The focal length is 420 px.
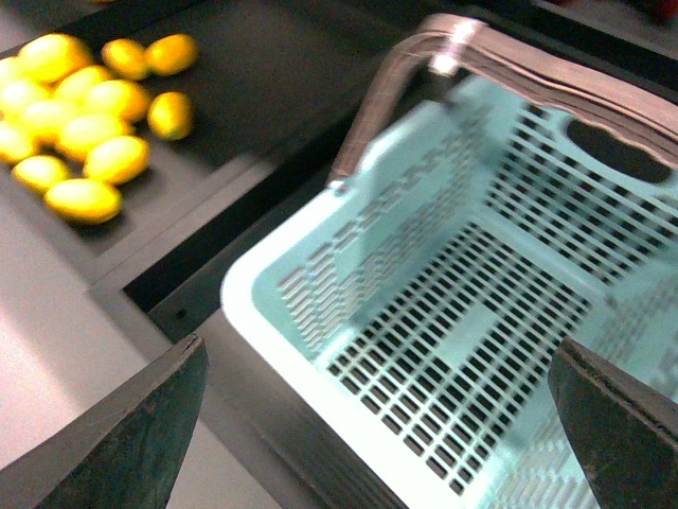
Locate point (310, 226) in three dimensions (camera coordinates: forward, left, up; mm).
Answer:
(287, 18, 22)

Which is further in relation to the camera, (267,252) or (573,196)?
(573,196)

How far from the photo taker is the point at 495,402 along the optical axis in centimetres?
40.0

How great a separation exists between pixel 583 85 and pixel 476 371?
0.29 metres

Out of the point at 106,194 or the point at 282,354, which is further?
the point at 106,194

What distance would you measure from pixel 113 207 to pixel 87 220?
0.03 m

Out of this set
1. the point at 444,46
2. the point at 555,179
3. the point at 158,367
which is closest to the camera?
the point at 158,367

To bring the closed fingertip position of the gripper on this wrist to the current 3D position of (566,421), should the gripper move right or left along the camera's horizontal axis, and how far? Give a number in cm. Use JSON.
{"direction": "right", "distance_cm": 4.2}

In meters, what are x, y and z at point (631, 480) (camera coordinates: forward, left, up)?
(0.076, -0.053, -0.040)

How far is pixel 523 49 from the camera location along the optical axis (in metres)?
0.22

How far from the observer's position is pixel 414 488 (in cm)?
19.6

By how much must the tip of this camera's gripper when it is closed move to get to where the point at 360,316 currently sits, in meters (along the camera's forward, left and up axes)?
(0.342, -0.015, -0.039)

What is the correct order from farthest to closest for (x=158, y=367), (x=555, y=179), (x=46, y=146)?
(x=46, y=146) > (x=555, y=179) > (x=158, y=367)

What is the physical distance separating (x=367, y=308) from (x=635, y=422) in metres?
0.38

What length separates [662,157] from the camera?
196 millimetres

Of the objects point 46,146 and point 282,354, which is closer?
point 282,354

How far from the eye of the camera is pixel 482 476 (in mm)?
367

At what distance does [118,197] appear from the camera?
0.52 m

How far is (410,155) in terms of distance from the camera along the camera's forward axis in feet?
1.09

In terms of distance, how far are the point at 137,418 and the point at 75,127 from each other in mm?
594

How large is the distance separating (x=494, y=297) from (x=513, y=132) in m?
0.18

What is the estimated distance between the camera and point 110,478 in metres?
0.07

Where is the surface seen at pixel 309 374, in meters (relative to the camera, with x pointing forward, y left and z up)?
(0.229, 0.015, -0.063)

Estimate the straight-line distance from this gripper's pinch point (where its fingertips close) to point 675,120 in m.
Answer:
0.19

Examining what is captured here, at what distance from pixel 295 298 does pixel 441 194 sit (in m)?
0.19

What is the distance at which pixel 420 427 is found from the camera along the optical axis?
392mm

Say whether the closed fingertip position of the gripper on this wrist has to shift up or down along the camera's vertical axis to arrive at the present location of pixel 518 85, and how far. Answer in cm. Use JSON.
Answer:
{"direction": "up", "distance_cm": 11.2}
